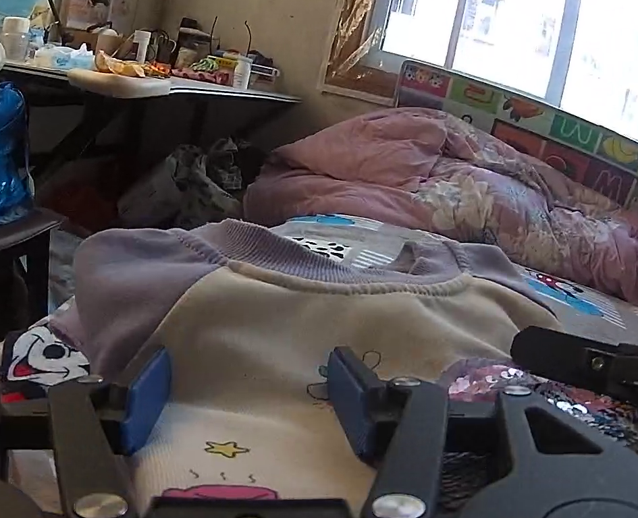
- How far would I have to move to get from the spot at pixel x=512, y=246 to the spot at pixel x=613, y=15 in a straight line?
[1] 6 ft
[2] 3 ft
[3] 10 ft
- 2
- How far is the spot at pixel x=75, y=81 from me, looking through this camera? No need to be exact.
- 3 ft
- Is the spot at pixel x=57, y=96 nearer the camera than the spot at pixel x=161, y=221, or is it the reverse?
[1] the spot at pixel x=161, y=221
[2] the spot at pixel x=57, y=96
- 2
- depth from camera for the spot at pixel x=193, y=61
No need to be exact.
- 5 ft
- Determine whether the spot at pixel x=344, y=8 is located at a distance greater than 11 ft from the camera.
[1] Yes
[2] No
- 2
